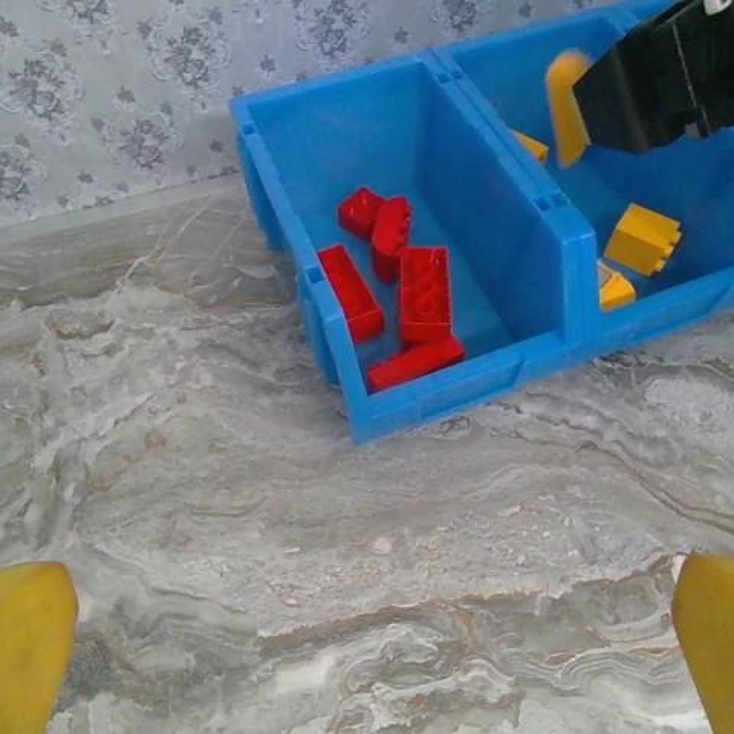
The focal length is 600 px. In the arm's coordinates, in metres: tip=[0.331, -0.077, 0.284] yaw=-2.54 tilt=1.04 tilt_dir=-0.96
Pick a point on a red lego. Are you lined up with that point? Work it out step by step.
Red lego: at (363, 314)
Spot straight below the gripper: (383, 717)
Offset right in the picture ≈ -0.009 m
Offset up in the picture ≈ 0.224 m
Picture right, in the arm's axes = (cos(yaw), sin(yaw)) = (cos(-2.54), sin(-2.54)) = (-0.824, -0.566)
Picture up, in the arm's axes = (-sin(yaw), cos(yaw)) = (0.566, -0.824)
Move = offset right · picture right + offset up · picture up = -0.009 · (-0.824, -0.566) + 0.224 · (0.566, -0.824) = (0.134, -0.179) m
New position = tip + move = (0.331, -0.077) + (0.134, -0.179) = (0.465, -0.256) m
Distance to move = √(0.134² + (-0.179)²) = 0.224 m
Lined up (within 0.02 m)? 0.224 ≥ 0.02, so no
